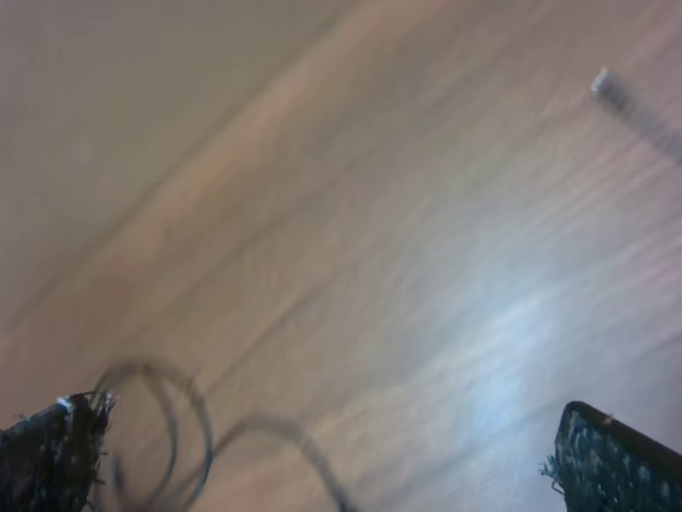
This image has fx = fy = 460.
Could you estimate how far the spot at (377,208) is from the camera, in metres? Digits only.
0.448
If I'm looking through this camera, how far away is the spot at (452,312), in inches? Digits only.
15.5
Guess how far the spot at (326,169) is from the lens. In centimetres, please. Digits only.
48.6
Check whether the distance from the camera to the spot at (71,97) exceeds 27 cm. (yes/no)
Yes.
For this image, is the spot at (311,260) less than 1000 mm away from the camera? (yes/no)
Yes.
